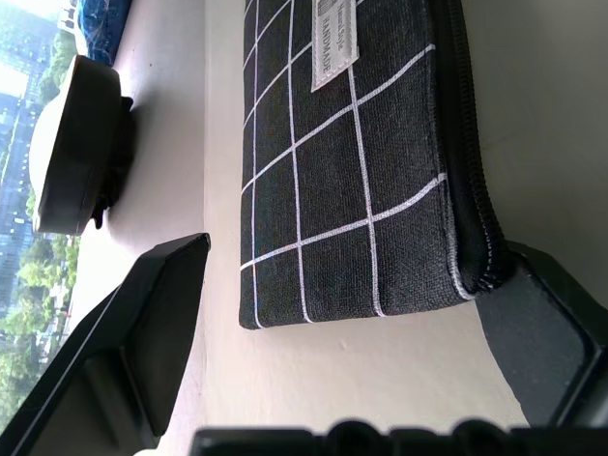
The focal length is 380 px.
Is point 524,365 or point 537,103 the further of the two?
point 537,103

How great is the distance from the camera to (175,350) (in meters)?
0.078

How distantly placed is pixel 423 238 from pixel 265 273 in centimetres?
8.3

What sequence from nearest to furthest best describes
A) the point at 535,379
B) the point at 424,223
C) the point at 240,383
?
the point at 535,379 → the point at 424,223 → the point at 240,383

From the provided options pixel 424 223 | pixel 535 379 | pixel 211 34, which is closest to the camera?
pixel 535 379

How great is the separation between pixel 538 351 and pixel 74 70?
443mm

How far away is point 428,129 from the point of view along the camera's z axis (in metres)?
0.099

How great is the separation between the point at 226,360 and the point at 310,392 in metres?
0.072

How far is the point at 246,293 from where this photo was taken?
173 mm

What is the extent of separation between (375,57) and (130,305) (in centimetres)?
10.2

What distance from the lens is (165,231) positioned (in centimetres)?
30.7

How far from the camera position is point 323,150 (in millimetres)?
136

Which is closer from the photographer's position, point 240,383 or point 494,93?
point 494,93

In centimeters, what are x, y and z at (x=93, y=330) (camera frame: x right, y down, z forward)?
(-3.5, 1.7, 6.3)

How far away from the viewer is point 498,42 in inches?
4.24

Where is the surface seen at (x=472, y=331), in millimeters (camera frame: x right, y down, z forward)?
(47, 29, 106)

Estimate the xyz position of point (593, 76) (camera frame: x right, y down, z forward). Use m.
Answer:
(0.069, -0.036, 0.090)

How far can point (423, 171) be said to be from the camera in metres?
0.098

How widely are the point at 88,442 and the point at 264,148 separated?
137 mm

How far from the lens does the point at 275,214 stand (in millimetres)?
157

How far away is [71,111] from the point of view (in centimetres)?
36.6

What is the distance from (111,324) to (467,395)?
0.091 metres

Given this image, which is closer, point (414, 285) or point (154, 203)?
point (414, 285)
